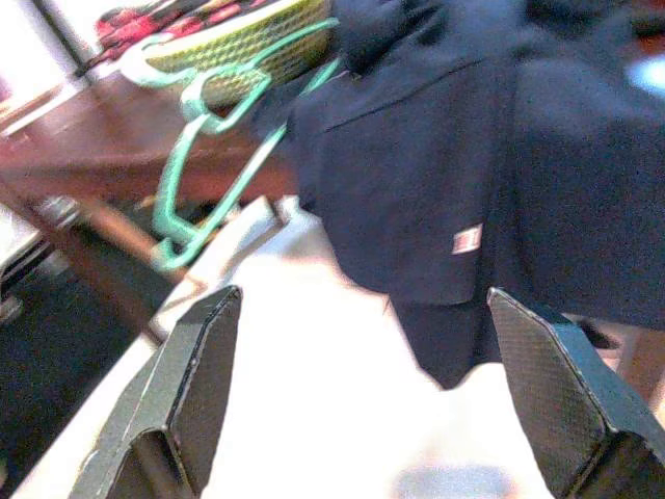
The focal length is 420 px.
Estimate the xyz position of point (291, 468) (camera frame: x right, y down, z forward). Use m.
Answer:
(-0.087, 0.474, 0.886)

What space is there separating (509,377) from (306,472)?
2.935ft

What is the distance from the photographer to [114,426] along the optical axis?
0.219 ft

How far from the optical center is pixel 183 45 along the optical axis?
0.406 meters

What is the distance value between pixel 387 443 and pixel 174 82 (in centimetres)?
77.7

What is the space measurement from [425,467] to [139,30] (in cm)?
88.6

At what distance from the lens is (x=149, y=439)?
66 mm

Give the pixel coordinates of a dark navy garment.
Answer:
(468, 166)

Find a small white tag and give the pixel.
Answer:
[466, 240]

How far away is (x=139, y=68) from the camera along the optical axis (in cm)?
42.2

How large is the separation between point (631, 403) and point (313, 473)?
3.026 ft

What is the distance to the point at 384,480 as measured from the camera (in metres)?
0.827

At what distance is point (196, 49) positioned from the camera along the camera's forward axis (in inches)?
16.10

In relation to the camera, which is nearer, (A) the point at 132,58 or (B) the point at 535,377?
(B) the point at 535,377

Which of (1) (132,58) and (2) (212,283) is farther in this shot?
(2) (212,283)

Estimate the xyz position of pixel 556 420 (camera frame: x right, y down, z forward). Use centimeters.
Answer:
(4.3, 3.3, 7.9)

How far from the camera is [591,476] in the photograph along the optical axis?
2.86 inches

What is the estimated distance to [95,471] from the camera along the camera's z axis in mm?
60

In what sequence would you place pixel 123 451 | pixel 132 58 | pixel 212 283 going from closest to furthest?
pixel 123 451, pixel 132 58, pixel 212 283
